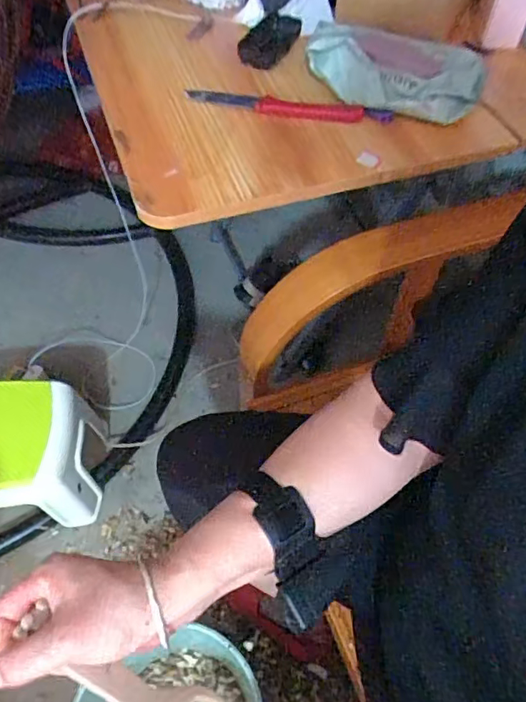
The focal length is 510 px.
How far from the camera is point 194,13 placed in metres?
0.732

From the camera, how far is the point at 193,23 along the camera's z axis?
0.719 m

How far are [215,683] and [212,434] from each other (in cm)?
41.4

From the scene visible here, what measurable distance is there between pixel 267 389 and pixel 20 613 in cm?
45.4

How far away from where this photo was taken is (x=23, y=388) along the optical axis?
89.7 cm

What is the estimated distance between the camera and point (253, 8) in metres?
0.671

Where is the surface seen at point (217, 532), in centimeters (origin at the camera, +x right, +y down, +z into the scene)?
(-3.1, 12.4, 34.9)

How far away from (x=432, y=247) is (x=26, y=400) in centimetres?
70.8

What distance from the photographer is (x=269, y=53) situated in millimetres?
645

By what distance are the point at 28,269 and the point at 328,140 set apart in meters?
0.941

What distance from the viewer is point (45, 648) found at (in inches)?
11.10

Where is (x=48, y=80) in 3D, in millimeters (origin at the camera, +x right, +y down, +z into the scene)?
(-505, -636, 1193)

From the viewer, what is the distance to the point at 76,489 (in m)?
0.890

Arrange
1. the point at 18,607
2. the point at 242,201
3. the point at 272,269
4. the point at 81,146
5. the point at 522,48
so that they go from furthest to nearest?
the point at 81,146
the point at 272,269
the point at 522,48
the point at 242,201
the point at 18,607

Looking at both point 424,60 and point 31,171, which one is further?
point 31,171

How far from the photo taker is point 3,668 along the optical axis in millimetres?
282

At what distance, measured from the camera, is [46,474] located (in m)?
0.842

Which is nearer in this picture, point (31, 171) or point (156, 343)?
point (156, 343)

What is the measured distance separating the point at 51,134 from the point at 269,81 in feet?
3.220

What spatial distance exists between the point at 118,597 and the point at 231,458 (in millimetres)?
274

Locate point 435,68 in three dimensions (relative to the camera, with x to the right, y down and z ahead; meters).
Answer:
(0.196, -0.321, 0.576)

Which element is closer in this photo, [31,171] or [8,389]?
[8,389]

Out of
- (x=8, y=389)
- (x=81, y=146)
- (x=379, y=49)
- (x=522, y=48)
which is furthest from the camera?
(x=81, y=146)
